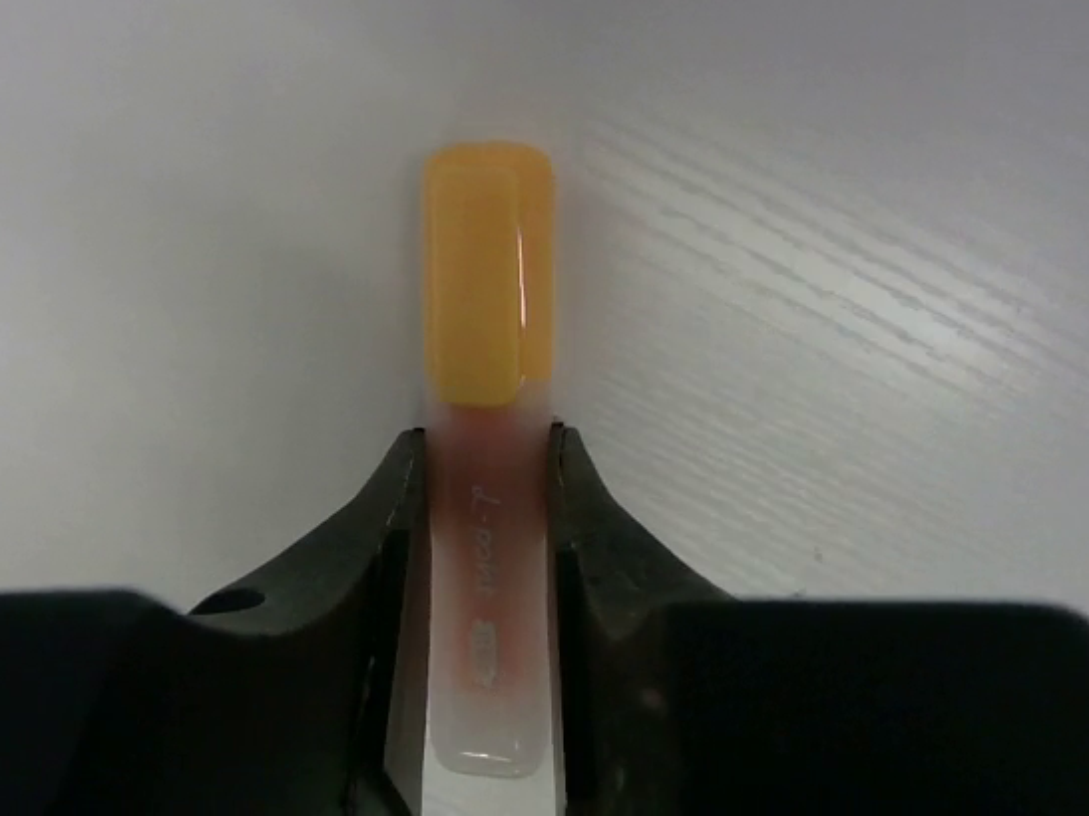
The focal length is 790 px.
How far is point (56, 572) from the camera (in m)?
0.159
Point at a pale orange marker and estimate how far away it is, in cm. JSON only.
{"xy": [486, 190], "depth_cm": 12.9}
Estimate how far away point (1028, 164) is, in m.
0.141
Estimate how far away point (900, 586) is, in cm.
15.1
